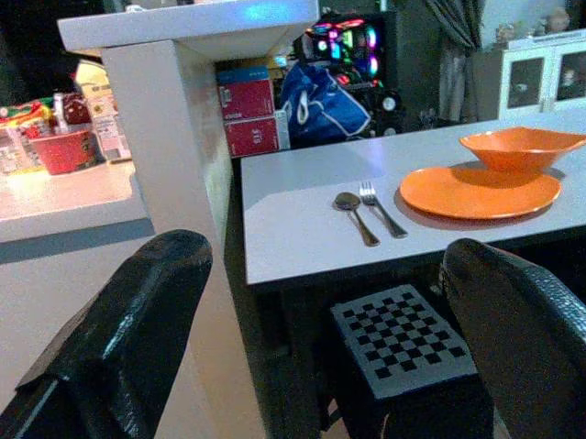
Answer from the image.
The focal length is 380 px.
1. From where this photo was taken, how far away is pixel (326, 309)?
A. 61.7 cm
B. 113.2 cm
B
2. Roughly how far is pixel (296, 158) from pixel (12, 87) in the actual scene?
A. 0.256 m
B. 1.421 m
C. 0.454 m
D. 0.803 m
D
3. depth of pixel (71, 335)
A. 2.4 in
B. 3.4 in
A
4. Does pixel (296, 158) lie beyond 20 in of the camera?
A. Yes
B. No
A
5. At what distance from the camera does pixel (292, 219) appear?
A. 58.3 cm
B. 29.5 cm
A
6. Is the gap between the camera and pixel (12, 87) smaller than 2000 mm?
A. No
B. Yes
B
